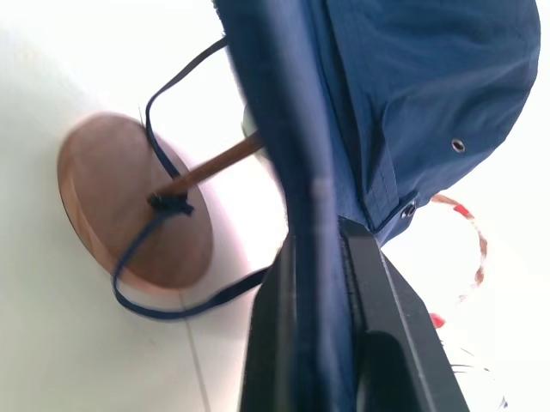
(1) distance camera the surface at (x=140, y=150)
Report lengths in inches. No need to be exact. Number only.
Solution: 11
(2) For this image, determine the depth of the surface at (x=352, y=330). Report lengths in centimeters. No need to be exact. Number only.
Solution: 6
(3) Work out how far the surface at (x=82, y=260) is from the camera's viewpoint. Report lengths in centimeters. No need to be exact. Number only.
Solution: 19
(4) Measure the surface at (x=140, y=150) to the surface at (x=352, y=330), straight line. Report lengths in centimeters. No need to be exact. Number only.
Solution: 25
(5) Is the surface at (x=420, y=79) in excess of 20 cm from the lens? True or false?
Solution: false
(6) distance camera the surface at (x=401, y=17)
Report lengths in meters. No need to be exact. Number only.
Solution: 0.14
